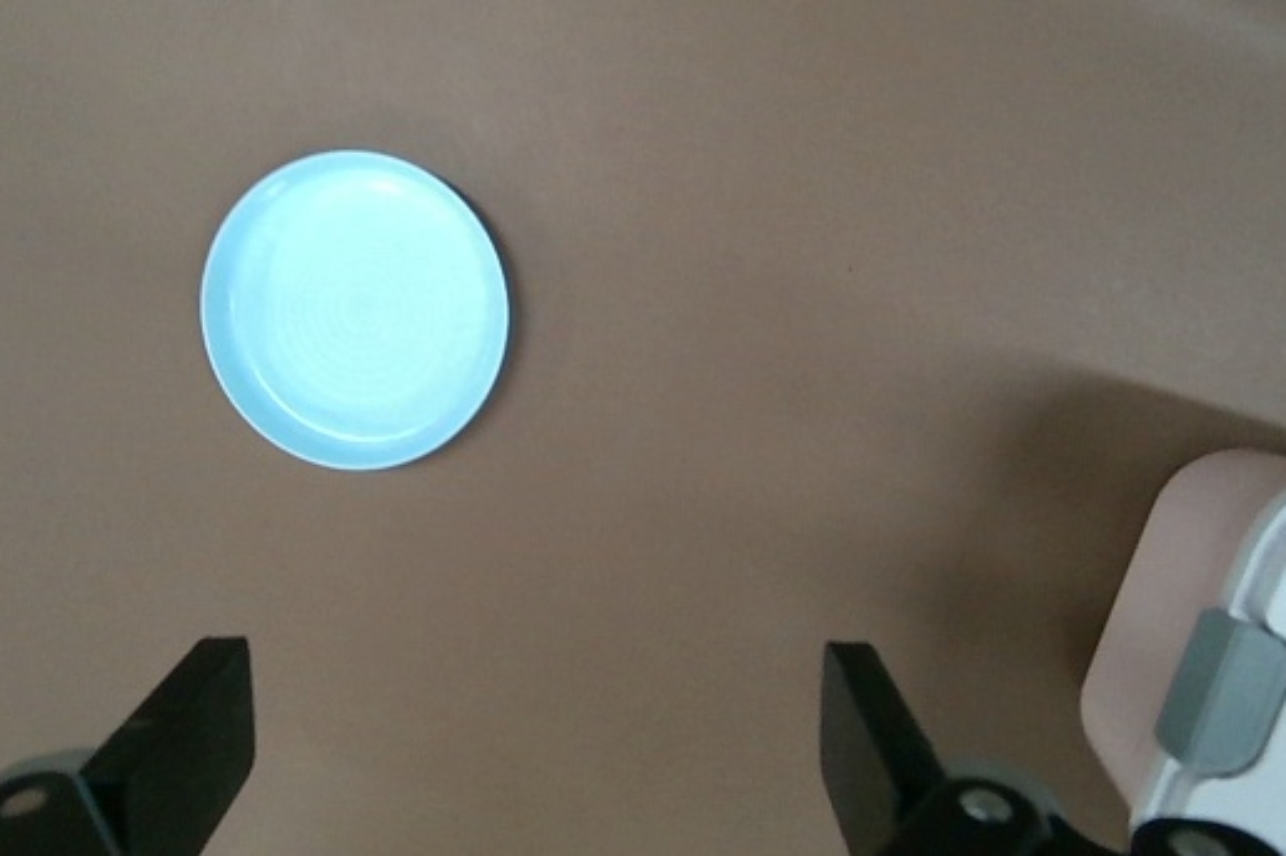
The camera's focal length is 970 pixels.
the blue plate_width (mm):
186
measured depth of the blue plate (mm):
575
